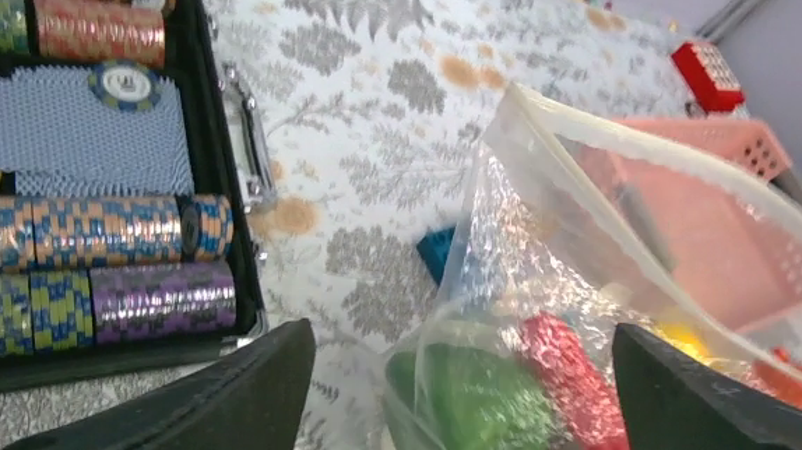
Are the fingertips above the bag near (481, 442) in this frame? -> Yes.
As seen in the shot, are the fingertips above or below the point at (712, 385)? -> Above.
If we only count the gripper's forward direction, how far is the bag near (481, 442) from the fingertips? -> 3.1 centimeters.
